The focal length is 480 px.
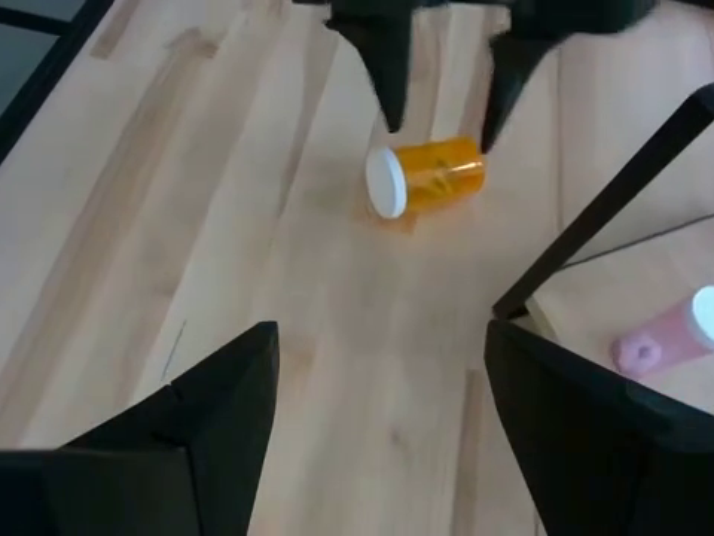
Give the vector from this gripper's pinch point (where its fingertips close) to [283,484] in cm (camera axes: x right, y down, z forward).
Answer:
(-4.6, 9.2, 13.4)

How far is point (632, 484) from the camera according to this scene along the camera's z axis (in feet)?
0.210

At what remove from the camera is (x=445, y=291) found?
0.303 m

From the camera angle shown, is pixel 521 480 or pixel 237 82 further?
pixel 237 82

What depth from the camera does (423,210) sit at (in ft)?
1.073

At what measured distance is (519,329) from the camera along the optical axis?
0.102 meters

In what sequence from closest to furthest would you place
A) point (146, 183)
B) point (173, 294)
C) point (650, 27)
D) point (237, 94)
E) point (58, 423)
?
point (58, 423), point (173, 294), point (146, 183), point (237, 94), point (650, 27)

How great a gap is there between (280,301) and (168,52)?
22.3 cm

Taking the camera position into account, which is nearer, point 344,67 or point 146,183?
point 146,183

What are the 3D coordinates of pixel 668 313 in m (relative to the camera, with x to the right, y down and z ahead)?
(0.140, 0.020, 0.218)

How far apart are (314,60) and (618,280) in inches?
10.67

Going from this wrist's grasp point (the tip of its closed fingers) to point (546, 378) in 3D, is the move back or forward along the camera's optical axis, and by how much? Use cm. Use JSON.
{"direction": "back", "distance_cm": 2.6}

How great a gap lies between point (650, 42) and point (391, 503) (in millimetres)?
450

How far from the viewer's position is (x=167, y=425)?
61 millimetres

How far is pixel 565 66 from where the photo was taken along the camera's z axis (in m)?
0.410

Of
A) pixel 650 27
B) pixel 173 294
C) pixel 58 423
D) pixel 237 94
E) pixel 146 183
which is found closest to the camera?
pixel 58 423

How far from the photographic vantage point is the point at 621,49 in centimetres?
42.8

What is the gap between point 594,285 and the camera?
10.40 inches

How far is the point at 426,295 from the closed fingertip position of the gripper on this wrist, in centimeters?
19.4

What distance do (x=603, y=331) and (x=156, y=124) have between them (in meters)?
0.310

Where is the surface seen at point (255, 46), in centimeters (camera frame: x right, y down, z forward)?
(-8.1, -17.5, 37.9)

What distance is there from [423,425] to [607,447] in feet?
0.674

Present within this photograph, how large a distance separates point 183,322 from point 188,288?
0.021m

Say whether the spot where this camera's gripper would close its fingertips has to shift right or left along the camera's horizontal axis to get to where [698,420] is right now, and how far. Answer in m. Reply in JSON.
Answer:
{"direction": "right", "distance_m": 0.038}

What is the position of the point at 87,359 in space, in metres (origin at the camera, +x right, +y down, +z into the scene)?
(-0.147, 0.050, 0.259)

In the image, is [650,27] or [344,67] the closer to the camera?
[344,67]

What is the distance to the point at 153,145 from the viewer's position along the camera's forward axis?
32.5 cm
